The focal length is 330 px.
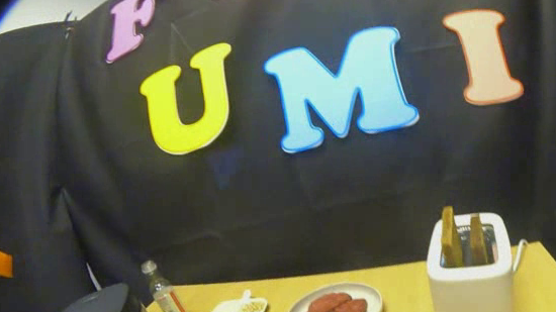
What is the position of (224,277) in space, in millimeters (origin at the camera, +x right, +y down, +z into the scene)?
(-188, 397, 935)

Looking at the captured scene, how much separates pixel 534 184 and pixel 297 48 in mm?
762

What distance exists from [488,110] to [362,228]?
0.478m

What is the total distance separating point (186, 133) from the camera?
35.71 inches

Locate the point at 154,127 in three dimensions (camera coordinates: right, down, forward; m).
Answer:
(-0.388, -0.112, 0.932)

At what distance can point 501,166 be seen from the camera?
0.673m

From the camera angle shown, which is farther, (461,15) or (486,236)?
(461,15)

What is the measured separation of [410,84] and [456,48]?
0.168 metres

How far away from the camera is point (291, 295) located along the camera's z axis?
719 mm

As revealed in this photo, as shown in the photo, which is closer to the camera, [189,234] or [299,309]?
[299,309]

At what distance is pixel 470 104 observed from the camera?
698 millimetres

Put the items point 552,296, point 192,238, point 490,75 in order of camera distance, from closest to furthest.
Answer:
point 552,296 → point 490,75 → point 192,238

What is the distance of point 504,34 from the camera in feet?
2.195

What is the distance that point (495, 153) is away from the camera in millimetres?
677

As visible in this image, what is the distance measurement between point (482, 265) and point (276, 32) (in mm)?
798

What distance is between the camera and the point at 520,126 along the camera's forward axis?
2.179 ft

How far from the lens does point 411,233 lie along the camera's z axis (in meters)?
0.745

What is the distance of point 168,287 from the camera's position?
29.01 inches

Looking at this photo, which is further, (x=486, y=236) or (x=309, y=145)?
(x=309, y=145)

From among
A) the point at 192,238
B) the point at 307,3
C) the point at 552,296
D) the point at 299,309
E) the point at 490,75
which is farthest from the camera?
the point at 192,238

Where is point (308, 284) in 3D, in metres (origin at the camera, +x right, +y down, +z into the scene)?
(0.061, 0.354, 0.747)

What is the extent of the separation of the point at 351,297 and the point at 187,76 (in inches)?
31.35

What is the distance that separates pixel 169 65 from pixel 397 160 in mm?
751
